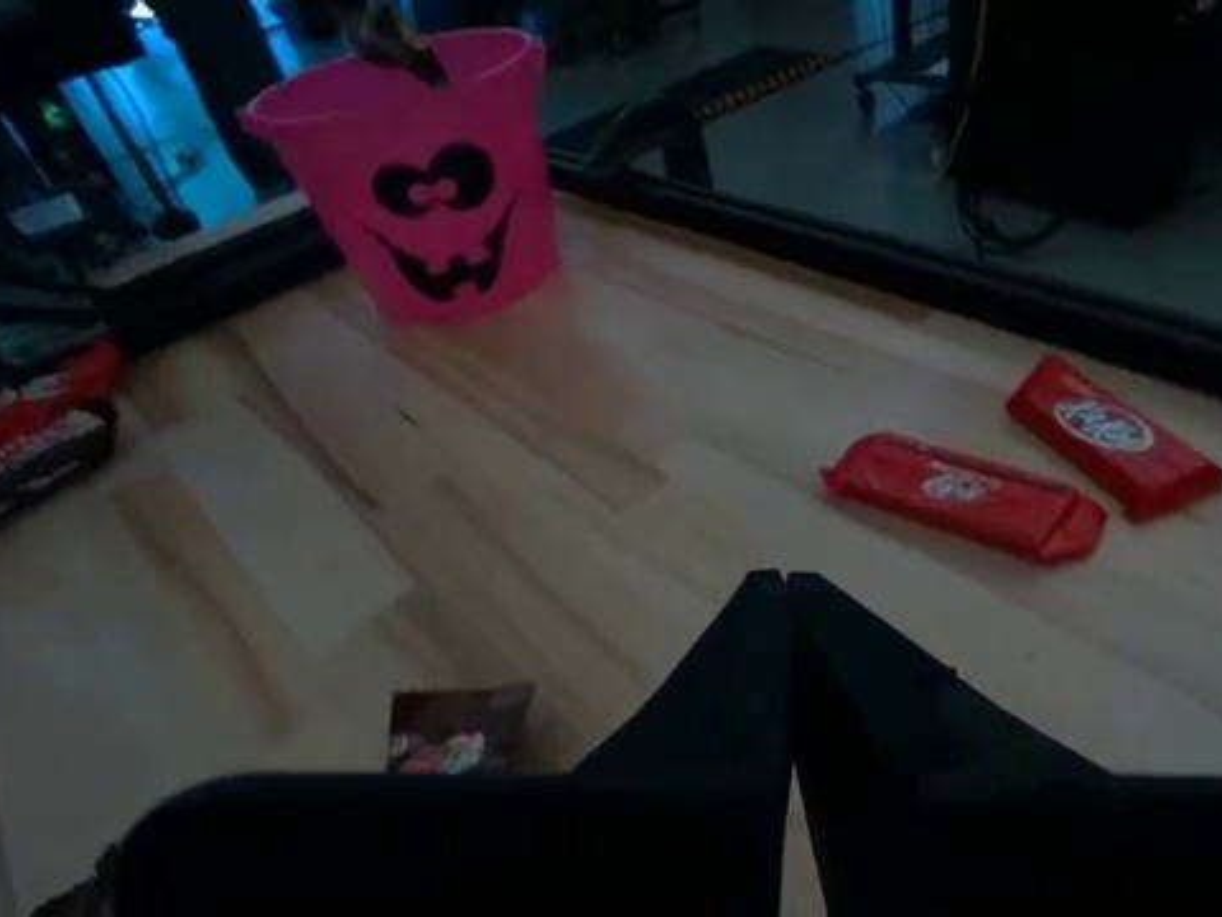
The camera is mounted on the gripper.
Measured against the red candy bar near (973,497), does the hot pink bucket near (413,161) sit left or right in the frame?
A: left
B: right
A: left
Which way in the image, up or down, should the robot move the red candy bar to put it at the hot pink bucket near (413,161)?
A: down
B: up
B: up
